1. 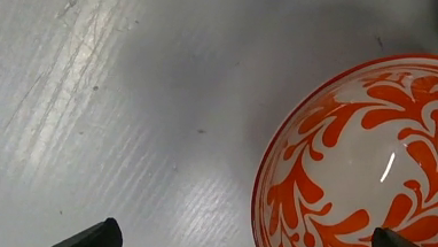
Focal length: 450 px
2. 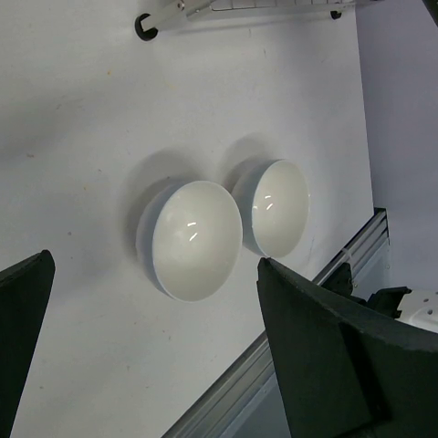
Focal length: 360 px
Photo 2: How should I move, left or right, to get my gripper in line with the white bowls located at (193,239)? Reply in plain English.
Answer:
Going by the photo, right.
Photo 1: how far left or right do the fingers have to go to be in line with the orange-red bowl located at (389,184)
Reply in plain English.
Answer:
Just about 6.9 cm to the right.
